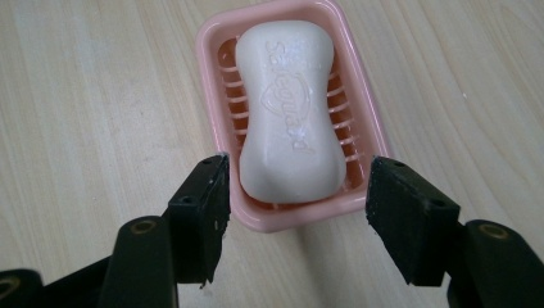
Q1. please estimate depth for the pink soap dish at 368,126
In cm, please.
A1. The camera is 14.6 centimeters from the pink soap dish at 368,126.

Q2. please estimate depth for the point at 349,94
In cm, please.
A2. The camera is 15.5 centimeters from the point at 349,94.

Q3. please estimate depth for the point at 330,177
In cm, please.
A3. The camera is 12.8 centimeters from the point at 330,177.

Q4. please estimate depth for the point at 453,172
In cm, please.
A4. The camera is 17.0 centimeters from the point at 453,172.

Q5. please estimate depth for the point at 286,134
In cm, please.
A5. The camera is 12.6 centimeters from the point at 286,134.

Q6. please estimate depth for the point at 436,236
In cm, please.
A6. The camera is 6.6 centimeters from the point at 436,236.

